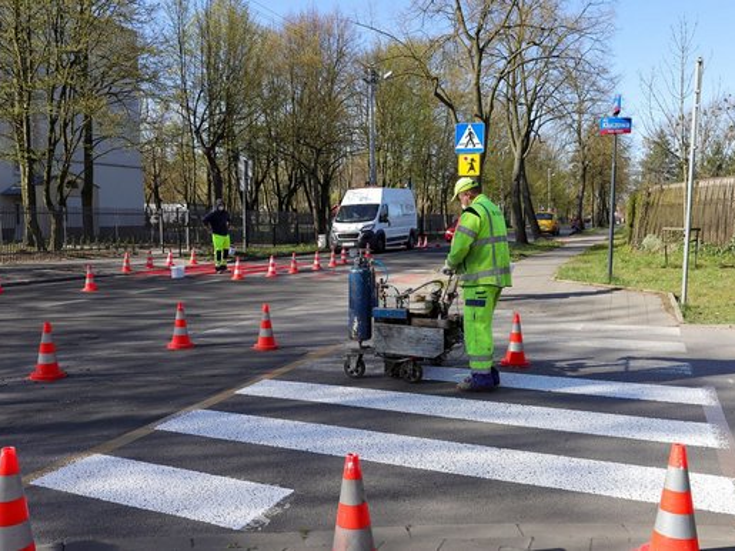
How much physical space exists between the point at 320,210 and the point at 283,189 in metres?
16.9

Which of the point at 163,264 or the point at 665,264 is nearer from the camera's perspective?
the point at 665,264

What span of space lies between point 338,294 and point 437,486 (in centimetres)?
1095

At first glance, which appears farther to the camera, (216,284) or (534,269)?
(534,269)

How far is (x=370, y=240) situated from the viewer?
29.1m

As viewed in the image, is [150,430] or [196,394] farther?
[196,394]

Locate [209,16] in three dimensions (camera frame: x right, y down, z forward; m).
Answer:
(-7.90, -12.93, 35.11)

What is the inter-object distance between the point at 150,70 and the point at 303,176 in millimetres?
20450

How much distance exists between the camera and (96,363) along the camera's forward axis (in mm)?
8209

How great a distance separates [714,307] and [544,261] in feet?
39.0

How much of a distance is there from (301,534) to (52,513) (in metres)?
1.50

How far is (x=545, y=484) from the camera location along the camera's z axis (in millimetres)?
4497

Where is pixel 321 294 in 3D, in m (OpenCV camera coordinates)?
(-1.00, 0.42, 15.38)

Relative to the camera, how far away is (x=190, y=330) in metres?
10.6

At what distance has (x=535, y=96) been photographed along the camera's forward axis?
36.6 meters

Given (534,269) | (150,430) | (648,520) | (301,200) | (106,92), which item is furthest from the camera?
(301,200)

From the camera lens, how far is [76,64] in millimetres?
25709

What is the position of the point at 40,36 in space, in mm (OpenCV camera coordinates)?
(-11575, -8469, 24968)

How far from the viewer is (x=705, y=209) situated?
74.6 feet

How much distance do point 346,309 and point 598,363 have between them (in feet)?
19.0

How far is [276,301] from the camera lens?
1414 cm

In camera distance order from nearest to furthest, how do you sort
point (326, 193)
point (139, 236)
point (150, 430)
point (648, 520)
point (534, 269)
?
point (648, 520)
point (150, 430)
point (534, 269)
point (139, 236)
point (326, 193)

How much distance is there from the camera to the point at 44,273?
20.4 metres
